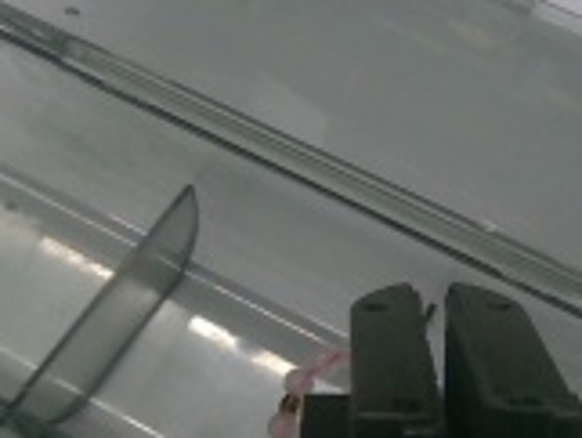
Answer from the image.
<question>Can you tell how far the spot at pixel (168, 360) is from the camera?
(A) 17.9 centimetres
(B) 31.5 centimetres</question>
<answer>A</answer>
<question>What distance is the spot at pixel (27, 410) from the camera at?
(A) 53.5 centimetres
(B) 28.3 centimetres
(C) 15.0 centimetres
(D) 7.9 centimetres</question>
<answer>C</answer>
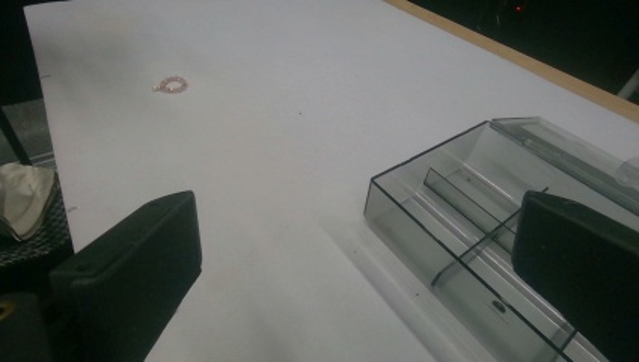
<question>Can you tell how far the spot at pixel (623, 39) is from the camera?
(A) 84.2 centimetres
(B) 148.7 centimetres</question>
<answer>B</answer>
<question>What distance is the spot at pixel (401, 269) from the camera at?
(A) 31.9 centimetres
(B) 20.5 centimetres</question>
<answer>B</answer>
